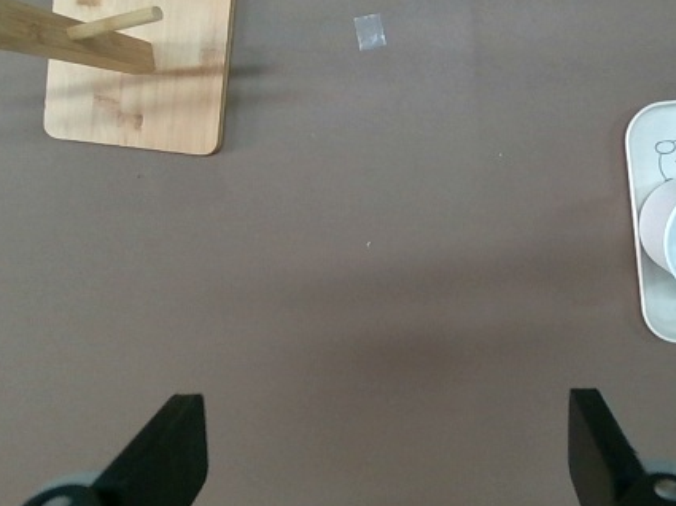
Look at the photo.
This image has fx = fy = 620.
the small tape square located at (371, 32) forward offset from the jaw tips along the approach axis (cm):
41
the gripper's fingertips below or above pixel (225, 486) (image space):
above
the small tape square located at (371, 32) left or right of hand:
left
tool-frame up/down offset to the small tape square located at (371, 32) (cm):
up by 15
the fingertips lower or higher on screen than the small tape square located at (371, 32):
lower
